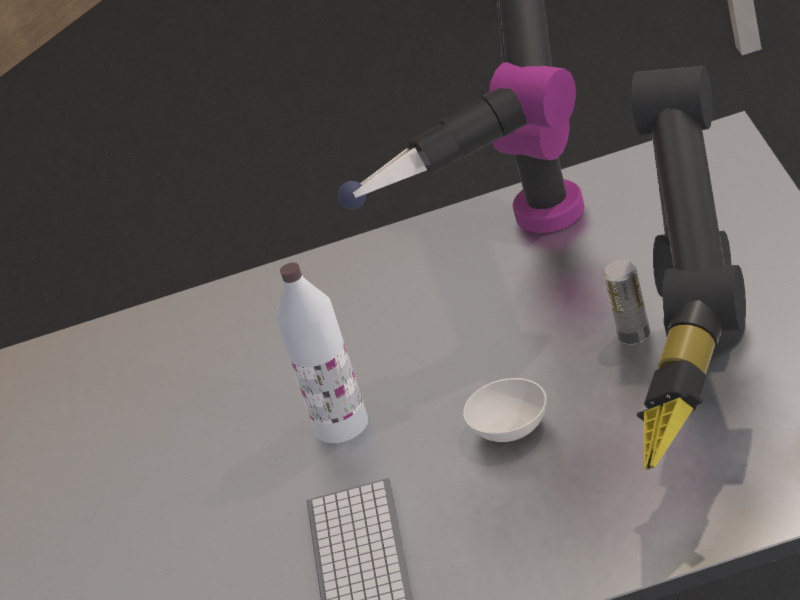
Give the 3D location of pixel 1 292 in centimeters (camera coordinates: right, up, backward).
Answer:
(-100.9, 1.9, -574.7)

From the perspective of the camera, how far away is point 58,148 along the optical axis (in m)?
6.27

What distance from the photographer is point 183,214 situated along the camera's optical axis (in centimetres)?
583.7

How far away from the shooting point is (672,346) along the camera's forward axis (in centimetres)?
319.8

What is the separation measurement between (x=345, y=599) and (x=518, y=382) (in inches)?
18.84

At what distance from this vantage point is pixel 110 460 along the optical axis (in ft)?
12.01

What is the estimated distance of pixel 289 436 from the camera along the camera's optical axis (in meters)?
3.60

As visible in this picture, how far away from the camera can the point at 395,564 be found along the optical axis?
10.732 feet

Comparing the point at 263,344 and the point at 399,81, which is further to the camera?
the point at 399,81

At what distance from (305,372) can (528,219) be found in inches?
23.19

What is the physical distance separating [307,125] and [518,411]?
265.7cm

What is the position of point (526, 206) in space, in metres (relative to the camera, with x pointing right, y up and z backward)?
(0.217, 0.160, -3.894)

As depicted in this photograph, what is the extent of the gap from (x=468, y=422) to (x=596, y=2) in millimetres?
2963

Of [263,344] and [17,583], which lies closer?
[17,583]

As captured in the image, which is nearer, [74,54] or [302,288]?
[302,288]

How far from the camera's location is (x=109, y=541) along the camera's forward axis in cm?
349.6

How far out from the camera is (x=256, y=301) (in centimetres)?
392.3

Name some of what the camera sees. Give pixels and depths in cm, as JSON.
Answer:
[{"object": "ball", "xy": [349, 195], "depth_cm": 342.5}, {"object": "bowl", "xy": [506, 409], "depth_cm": 351.1}]
